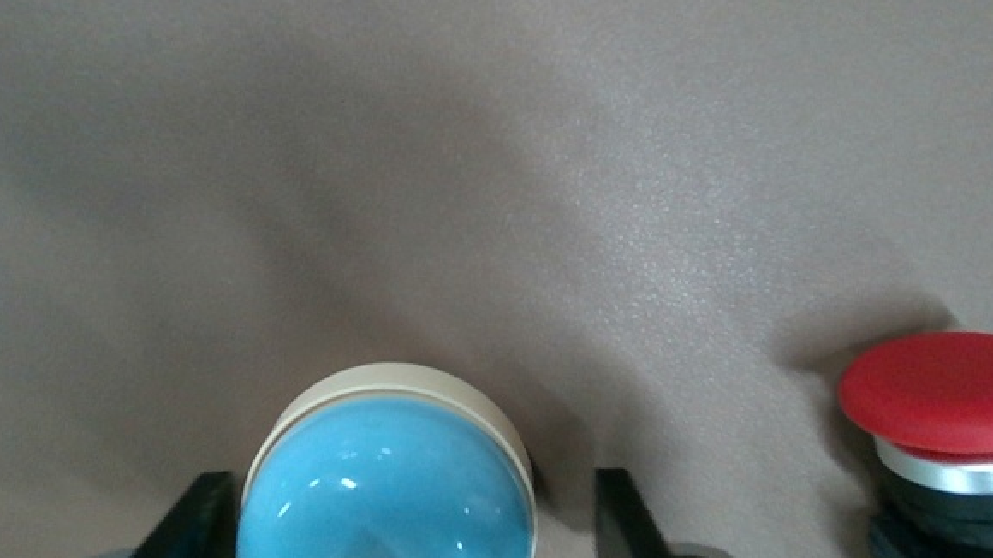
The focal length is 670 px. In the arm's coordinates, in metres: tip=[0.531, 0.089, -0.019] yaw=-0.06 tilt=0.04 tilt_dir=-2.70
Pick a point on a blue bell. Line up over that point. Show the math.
Blue bell: pixel (389, 509)
Where the gripper would land: (414, 486)
Offset right in the picture ≈ 0.001 m
Offset up in the picture ≈ 0.020 m (measured in the arm's xy plane; from this camera angle, the point appears below the landing spot)
Picture right, in the arm's axes = (cos(yaw), sin(yaw)) = (cos(-0.06), sin(-0.06)) = (0.998, -0.060)
Picture up, in the arm's axes = (-sin(yaw), cos(yaw)) = (0.060, 0.998)
Move = offset right × picture right + offset up × picture up = 0.001 × (0.998, -0.060) + 0.020 × (0.060, 0.998) = (0.002, 0.020) m
Target = tip + move = (0.531, 0.089) + (0.002, 0.020) = (0.533, 0.109) m
Distance to move = √(0.002² + 0.020²) = 0.02010 m
Lined up before moving (within 0.02 m)? 0.02010 ≥ 0.02, so no
